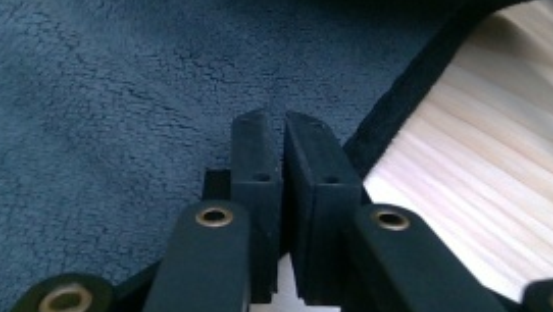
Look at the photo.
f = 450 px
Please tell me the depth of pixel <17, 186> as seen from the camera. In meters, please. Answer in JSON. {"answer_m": 0.091}
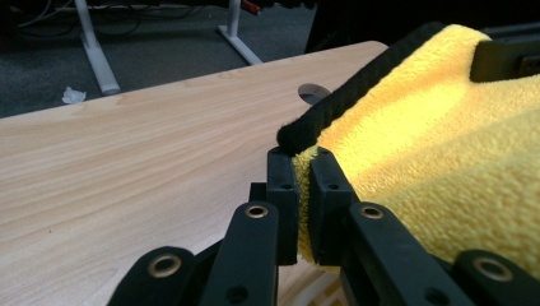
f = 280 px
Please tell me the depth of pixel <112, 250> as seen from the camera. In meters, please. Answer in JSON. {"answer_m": 0.190}
